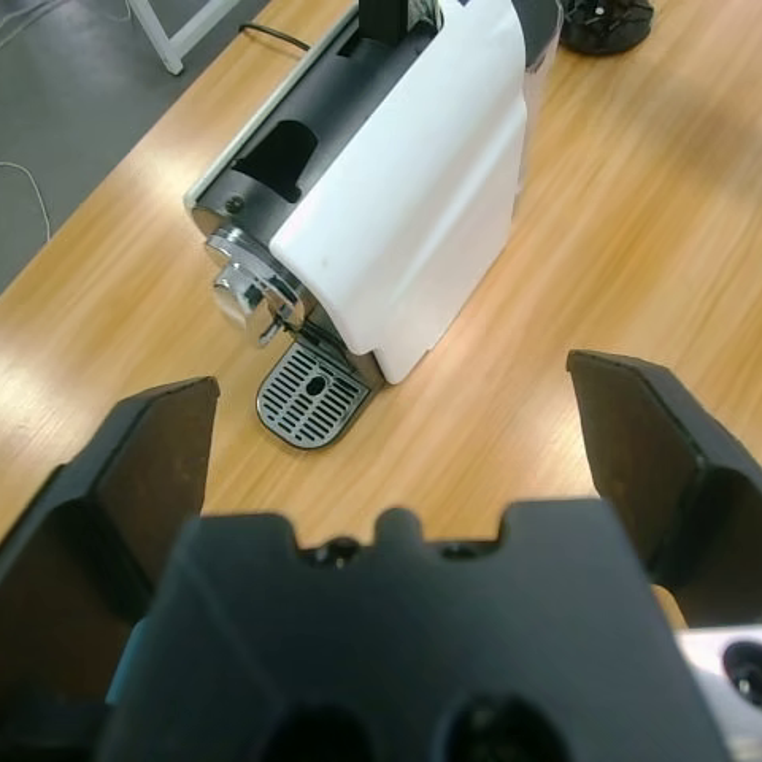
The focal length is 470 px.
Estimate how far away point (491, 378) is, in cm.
40.7
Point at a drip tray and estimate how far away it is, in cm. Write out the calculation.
Position in the image: (311, 397)
Opposite edges: (270, 374), (347, 425)
Size in the image = √((347 − 270)² + (425 − 374)²) = 92 px
Physical size ≈ 8.2 cm
Distance from the camera = focal length × physical size ÷ size in the image = 470 × 8.2 ÷ 92 = 41.9 cm
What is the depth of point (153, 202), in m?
0.503
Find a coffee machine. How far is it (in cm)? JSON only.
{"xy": [354, 213], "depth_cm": 22.7}
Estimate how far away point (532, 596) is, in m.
0.047
